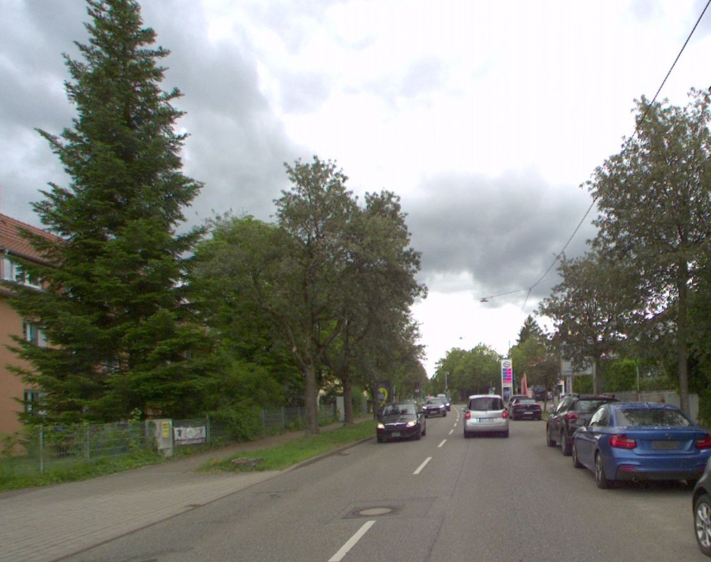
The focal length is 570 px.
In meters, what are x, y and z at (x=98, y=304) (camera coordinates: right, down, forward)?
(-8.50, 1.03, 22.40)

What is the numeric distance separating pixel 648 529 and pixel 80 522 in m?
7.92

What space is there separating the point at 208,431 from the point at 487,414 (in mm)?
9532

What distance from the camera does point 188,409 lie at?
74.9 feet

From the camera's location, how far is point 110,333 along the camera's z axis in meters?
20.3

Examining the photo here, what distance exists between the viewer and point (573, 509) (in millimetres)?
6833

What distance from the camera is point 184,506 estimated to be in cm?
966

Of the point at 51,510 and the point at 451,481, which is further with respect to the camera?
the point at 51,510

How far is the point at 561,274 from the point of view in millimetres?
22341

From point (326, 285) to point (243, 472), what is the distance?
1283 centimetres

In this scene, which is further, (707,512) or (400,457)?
(400,457)

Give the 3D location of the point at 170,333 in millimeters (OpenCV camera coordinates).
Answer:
(-5846, 1857, 20815)

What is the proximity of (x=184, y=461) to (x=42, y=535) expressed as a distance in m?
9.05

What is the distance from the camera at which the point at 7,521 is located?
947 cm

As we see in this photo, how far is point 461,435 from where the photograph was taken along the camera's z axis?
21.4 metres

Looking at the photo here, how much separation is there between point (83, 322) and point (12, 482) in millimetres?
6832

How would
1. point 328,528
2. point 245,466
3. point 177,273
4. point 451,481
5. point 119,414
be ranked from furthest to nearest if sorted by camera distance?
point 177,273 → point 119,414 → point 245,466 → point 451,481 → point 328,528

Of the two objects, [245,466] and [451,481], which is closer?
[451,481]

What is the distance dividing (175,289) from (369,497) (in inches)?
564

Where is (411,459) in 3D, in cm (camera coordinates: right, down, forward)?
(140, 437, 1395)

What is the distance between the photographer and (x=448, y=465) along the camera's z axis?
11917mm

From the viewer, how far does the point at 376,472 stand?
39.2 ft

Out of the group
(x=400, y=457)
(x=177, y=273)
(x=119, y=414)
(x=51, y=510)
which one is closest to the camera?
(x=51, y=510)
